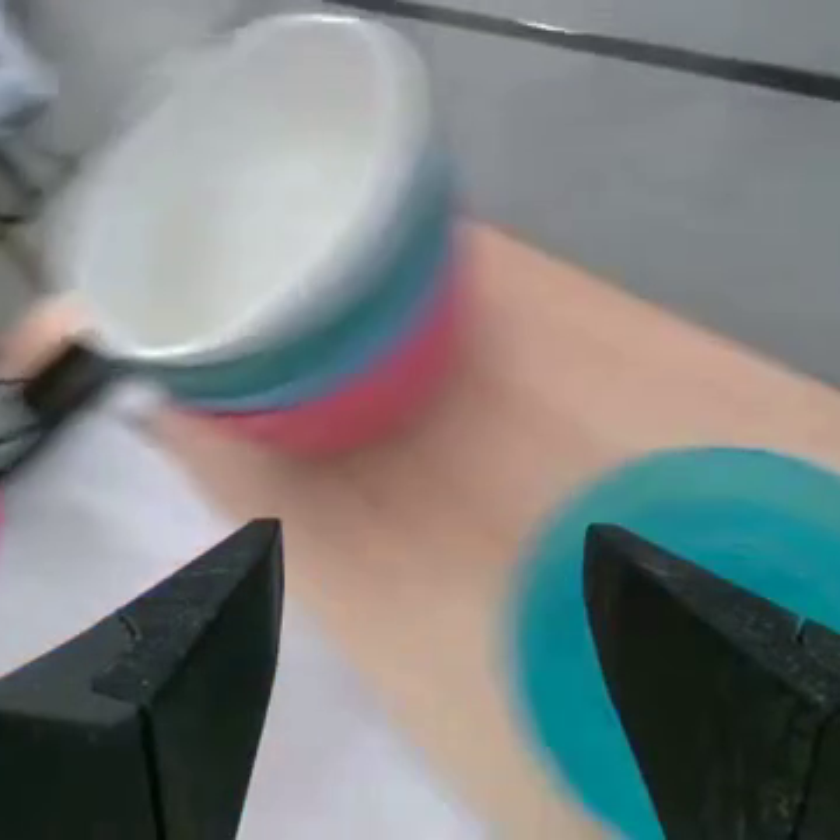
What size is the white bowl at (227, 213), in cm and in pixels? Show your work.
Real span ≈ 15.0 cm
Edge pixels: (104, 349), (408, 45)
Span in pixels = √((408 - 104)² + (349 - 45)²) = 430 px
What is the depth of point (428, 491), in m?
0.335
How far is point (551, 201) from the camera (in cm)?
168.1
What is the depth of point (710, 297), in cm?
140.6
